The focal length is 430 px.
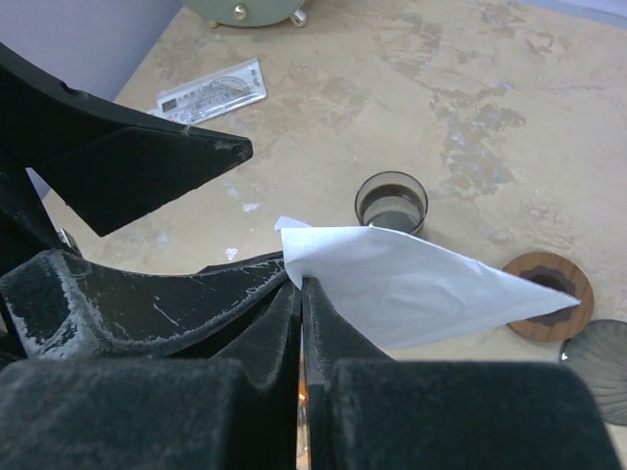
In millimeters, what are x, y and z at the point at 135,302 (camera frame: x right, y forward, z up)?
(-36, 84, -13)

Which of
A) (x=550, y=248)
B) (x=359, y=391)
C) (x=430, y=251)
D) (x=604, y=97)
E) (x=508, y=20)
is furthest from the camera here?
(x=508, y=20)

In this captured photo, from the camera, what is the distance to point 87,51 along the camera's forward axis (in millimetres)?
667

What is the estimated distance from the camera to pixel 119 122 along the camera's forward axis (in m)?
0.14

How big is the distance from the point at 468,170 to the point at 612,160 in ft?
0.56

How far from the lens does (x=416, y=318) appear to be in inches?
6.44

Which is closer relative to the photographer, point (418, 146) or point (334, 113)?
point (418, 146)

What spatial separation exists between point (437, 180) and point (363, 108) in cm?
15.2

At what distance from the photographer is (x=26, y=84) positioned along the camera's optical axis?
0.392 ft

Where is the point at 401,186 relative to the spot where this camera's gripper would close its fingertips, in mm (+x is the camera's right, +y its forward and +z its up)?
(95, 296, 68)

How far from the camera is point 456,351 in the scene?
0.49m

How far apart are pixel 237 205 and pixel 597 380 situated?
0.48 m

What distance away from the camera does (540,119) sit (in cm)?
56.1

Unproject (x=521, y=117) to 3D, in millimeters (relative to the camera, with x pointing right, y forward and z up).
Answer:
(275, 566, 154)

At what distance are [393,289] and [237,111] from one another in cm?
55.8

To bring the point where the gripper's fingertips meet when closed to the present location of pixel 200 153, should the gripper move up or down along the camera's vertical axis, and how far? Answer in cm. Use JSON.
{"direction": "up", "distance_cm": 5.2}

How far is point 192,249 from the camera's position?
1.950 feet

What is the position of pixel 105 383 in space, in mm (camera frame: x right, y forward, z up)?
(-16, 33, -12)

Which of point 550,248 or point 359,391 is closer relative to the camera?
point 359,391

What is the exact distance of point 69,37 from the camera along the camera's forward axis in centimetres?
63.4

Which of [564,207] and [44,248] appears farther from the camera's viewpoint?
[564,207]

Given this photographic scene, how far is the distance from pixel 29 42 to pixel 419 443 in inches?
29.43

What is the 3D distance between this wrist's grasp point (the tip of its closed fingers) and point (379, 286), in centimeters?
2.9

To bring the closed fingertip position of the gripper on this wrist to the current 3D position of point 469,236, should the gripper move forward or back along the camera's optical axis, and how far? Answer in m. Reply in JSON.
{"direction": "forward", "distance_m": 0.380}

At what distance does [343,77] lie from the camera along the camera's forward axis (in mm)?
637

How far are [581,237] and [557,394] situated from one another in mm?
560

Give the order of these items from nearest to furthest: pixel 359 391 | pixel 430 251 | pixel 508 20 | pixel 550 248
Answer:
1. pixel 359 391
2. pixel 430 251
3. pixel 550 248
4. pixel 508 20
